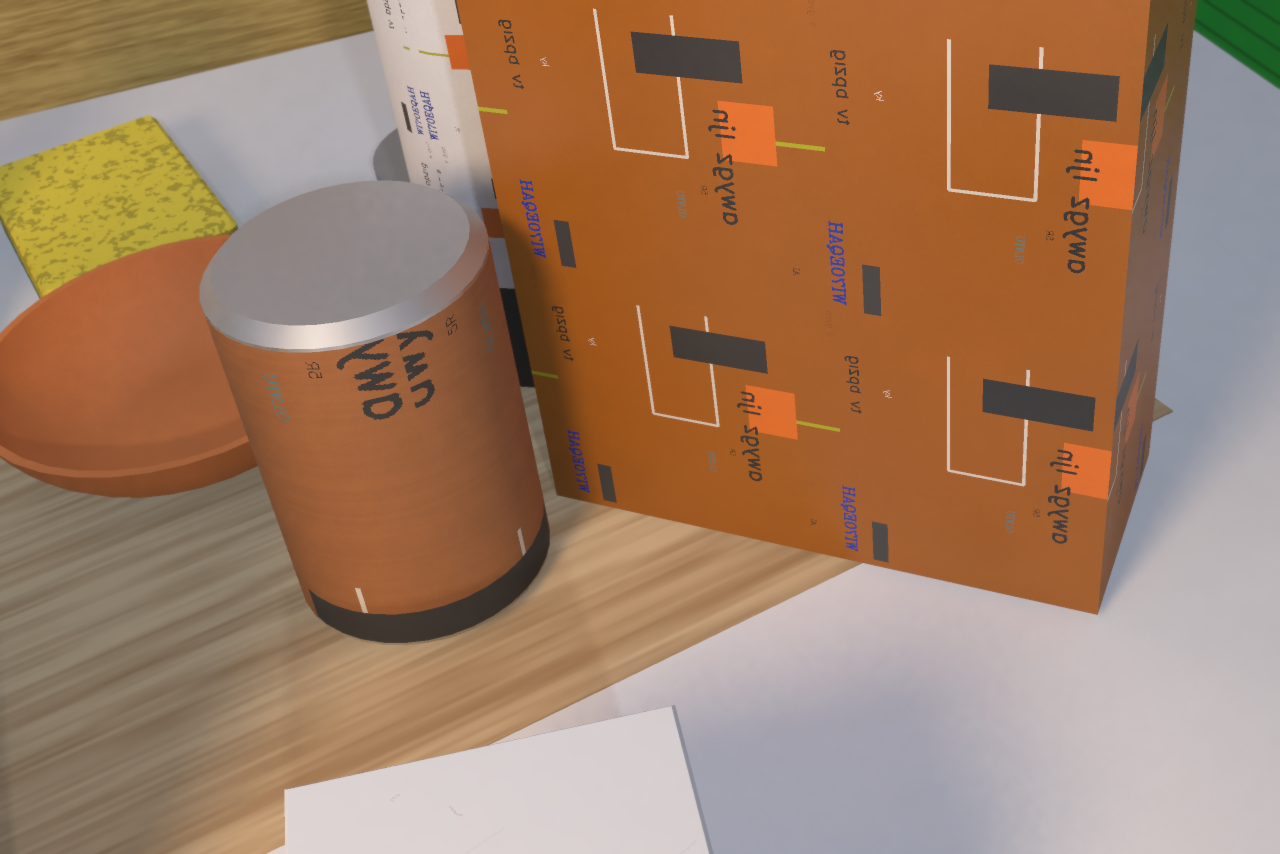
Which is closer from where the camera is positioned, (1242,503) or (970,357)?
(970,357)

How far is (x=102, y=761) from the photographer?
0.428 metres

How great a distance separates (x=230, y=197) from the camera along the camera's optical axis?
2.165ft

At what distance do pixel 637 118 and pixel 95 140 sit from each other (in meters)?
0.348

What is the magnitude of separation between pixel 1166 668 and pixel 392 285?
0.715 feet

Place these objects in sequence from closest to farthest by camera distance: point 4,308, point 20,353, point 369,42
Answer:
point 20,353 < point 4,308 < point 369,42

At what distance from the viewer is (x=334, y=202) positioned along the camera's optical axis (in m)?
0.423

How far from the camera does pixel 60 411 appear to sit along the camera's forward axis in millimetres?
538

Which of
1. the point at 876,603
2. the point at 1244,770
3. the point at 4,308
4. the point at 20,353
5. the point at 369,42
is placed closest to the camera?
the point at 1244,770

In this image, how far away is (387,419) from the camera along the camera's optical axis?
394 millimetres

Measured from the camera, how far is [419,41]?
46.2cm

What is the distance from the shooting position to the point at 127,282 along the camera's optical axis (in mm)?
567

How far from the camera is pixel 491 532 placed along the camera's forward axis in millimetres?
431

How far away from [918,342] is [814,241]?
0.118 feet

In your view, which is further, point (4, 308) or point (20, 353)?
point (4, 308)

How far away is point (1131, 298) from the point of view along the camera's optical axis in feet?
1.220

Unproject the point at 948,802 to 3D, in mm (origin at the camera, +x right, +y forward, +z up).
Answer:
(74, 387, -90)

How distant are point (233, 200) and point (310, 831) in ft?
1.369

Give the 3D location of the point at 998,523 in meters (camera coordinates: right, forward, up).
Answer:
(0.094, 0.420, -0.025)

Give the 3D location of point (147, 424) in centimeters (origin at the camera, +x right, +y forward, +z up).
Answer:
(-16.5, 53.7, 0.1)

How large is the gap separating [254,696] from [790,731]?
14.7 cm

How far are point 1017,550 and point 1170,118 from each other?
0.385 feet

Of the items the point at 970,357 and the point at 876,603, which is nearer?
the point at 970,357
